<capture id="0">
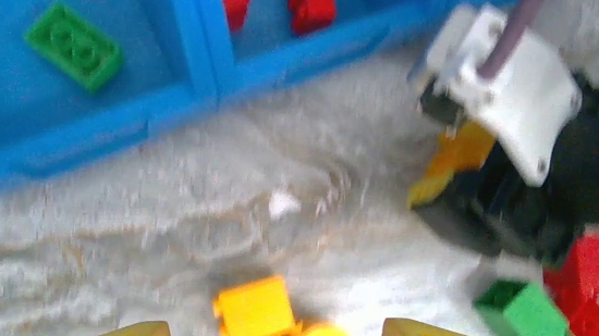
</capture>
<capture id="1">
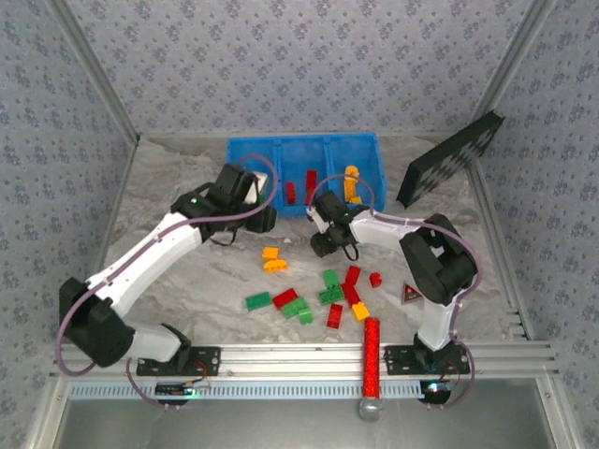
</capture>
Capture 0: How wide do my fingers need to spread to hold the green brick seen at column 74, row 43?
3.5 centimeters
